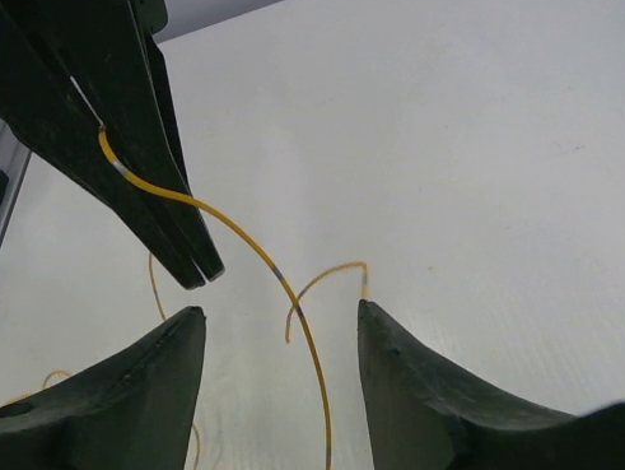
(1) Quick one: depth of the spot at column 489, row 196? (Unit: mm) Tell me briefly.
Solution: Somewhere near 315 mm.
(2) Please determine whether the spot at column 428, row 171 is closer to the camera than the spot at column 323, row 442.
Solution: No
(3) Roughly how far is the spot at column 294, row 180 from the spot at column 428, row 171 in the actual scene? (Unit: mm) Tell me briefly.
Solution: About 95 mm apart.
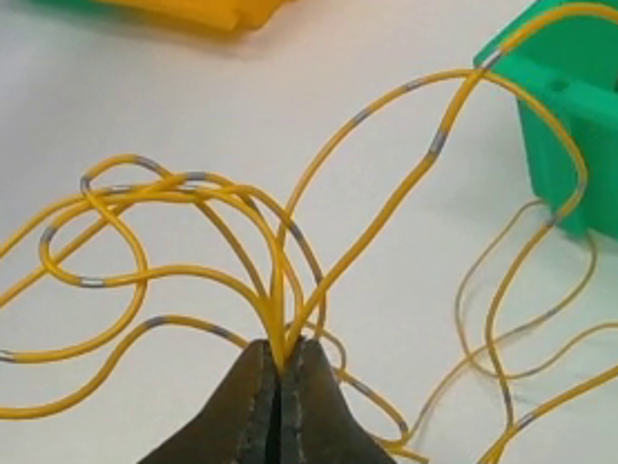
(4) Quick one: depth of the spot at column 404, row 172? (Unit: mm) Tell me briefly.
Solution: Somewhere near 399 mm.
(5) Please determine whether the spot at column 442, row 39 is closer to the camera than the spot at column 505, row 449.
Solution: No
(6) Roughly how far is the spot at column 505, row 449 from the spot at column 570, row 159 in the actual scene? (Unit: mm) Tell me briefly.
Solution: About 104 mm apart.
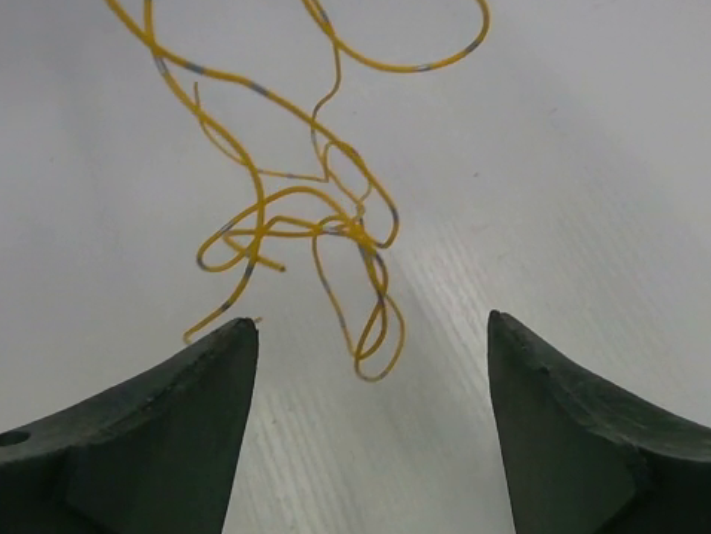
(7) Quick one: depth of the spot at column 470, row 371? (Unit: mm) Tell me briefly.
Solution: Somewhere near 245 mm.
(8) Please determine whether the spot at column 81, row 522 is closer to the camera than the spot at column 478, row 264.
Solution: Yes
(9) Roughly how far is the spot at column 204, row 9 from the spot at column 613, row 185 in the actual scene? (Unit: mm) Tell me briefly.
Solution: About 277 mm apart.
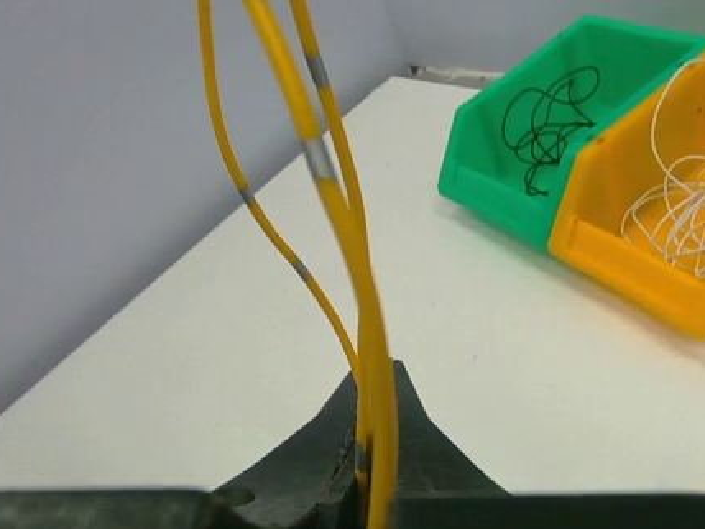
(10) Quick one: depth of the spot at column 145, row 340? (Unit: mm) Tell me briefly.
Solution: Somewhere near 570 mm.
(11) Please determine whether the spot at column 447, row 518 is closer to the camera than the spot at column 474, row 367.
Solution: Yes
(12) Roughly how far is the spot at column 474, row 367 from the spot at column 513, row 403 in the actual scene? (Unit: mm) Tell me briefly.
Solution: About 40 mm apart.
